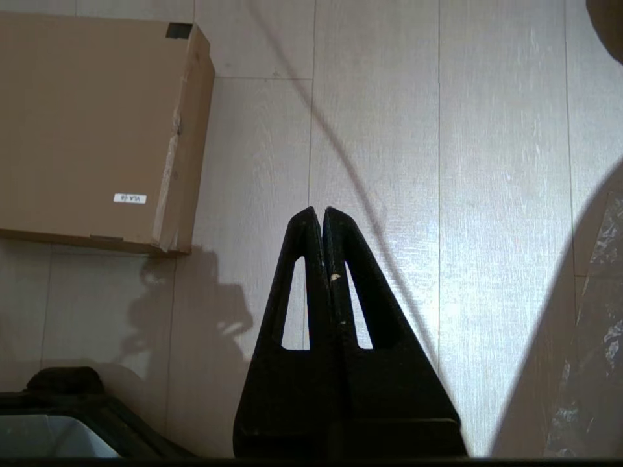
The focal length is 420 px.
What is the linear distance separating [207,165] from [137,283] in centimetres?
21.7

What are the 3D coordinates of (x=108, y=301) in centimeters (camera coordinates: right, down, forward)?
(-31.9, 10.7, 63.3)

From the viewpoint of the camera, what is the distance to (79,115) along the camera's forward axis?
0.518 m

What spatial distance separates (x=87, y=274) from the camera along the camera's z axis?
63.7 cm

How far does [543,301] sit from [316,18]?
56.9cm

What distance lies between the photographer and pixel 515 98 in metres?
0.674

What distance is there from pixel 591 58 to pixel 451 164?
0.284 m

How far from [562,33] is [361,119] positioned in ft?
1.153

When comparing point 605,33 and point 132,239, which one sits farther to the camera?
point 605,33

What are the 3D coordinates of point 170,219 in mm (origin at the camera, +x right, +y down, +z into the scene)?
(-178, -18, 517)

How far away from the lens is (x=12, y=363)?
2.033 ft

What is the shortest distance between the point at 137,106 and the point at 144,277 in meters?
0.263

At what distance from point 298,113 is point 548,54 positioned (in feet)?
1.339

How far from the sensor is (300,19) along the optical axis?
26.97 inches

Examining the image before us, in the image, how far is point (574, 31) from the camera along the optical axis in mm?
687

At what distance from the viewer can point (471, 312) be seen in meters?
0.638

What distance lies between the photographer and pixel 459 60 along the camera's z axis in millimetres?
680

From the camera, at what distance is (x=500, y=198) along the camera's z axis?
0.658 metres

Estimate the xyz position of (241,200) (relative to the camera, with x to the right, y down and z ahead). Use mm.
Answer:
(-112, -51, 654)

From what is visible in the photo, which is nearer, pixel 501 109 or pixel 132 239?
pixel 132 239
